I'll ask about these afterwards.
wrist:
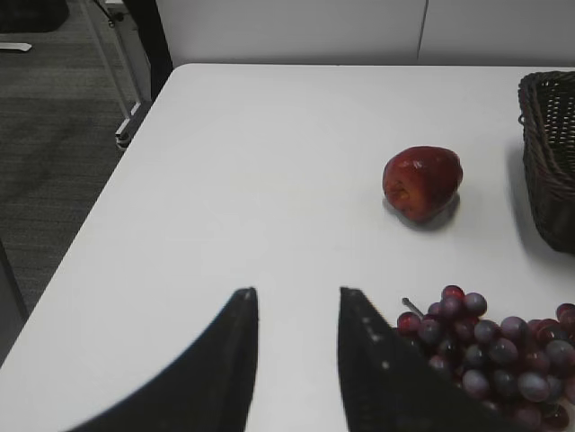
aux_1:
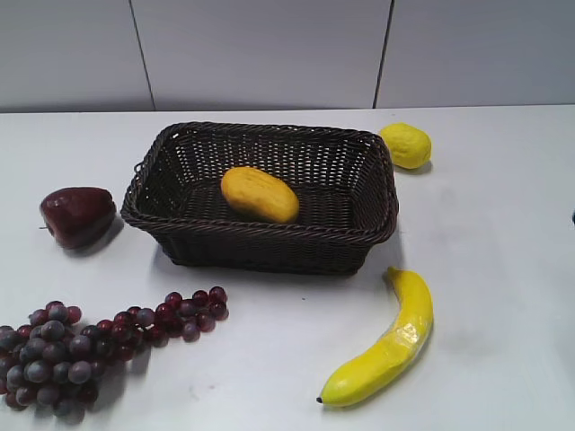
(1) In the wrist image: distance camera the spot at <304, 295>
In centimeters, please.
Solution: 39.8 centimetres
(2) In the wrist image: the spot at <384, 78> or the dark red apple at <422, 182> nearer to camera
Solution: The dark red apple at <422, 182>
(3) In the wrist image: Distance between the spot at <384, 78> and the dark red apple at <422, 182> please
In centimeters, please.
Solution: 27.1 centimetres
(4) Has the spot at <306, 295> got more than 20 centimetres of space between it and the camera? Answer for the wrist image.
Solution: Yes
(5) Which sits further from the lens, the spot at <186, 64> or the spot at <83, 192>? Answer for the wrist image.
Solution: The spot at <83, 192>
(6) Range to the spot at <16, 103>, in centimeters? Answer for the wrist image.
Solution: 194.1 centimetres
